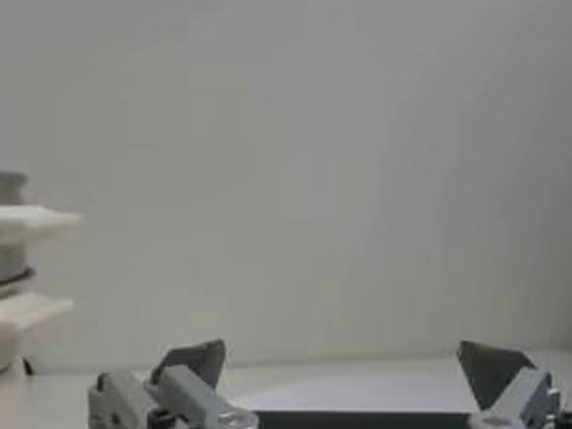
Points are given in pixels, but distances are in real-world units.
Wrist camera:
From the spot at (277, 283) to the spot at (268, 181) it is 0.12 m.
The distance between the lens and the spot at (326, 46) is 0.71 m.
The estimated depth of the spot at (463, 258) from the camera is 0.72 m.
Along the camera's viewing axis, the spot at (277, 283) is 0.72 m out.
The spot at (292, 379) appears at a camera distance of 0.66 m.
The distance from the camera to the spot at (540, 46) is 0.71 m.
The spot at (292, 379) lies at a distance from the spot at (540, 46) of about 0.48 m.
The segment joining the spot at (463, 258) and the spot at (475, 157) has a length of 0.12 m.
